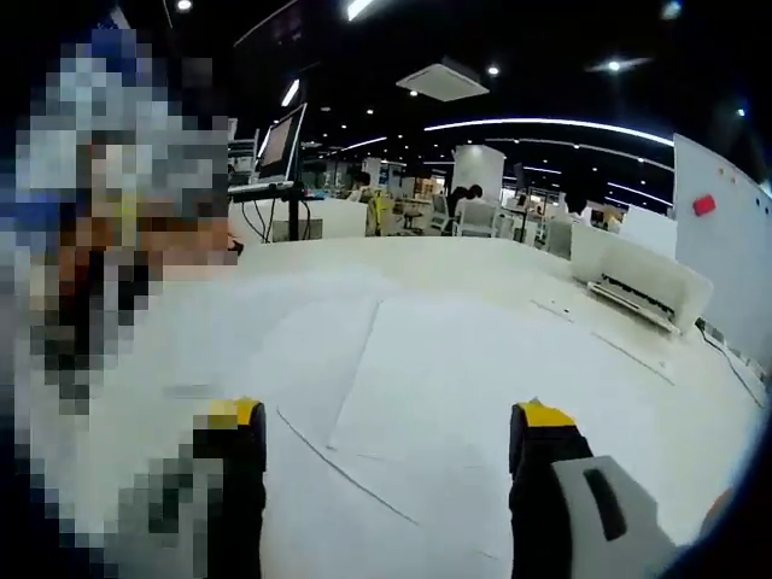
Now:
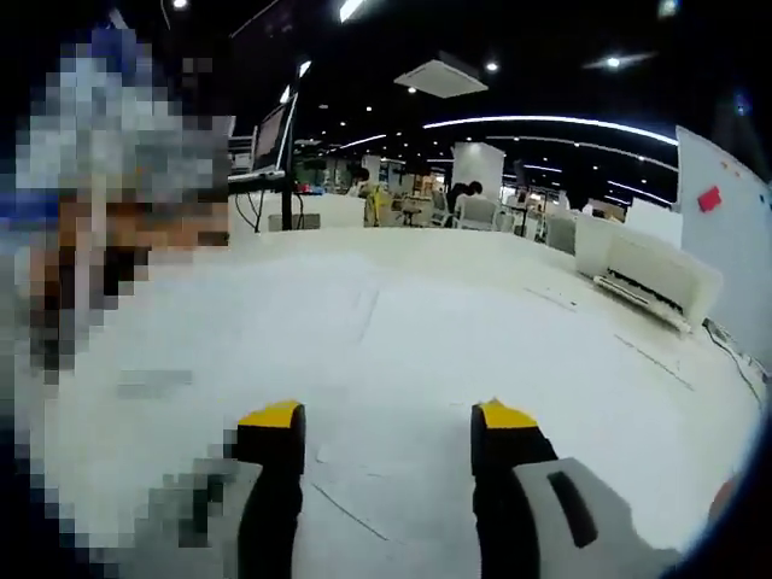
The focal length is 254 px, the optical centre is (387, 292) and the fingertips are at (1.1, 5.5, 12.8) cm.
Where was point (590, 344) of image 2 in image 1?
[579, 348]
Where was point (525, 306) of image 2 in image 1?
[522, 316]
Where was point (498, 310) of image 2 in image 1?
[499, 320]
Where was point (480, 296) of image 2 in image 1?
[483, 307]
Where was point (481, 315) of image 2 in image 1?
[484, 325]
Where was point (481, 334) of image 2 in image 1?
[484, 342]
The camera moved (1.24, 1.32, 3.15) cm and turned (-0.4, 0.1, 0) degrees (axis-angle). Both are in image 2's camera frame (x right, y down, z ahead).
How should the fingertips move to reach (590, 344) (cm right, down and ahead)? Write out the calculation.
Same point in image 1: (579, 348)
Lens distortion: too large to triangulate
Estimated depth ≈ 19.7 cm
Right of the camera ≈ 21.0 cm
Down from the camera ≈ 5.4 cm
Offset = (right, down, depth) - fingertips = (21.0, 5.4, 19.7) - (1.1, 5.5, 12.8) = (19.9, -0.1, 6.9) cm
Between the fingers? no
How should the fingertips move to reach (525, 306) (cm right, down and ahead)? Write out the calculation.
Same point in image 1: (522, 316)
Lens distortion: too large to triangulate
Estimated depth ≈ 27.1 cm
Right of the camera ≈ 16.4 cm
Down from the camera ≈ 1.7 cm
Offset = (right, down, depth) - fingertips = (16.4, 1.7, 27.1) - (1.1, 5.5, 12.8) = (15.3, -3.8, 14.3) cm
Between the fingers? no
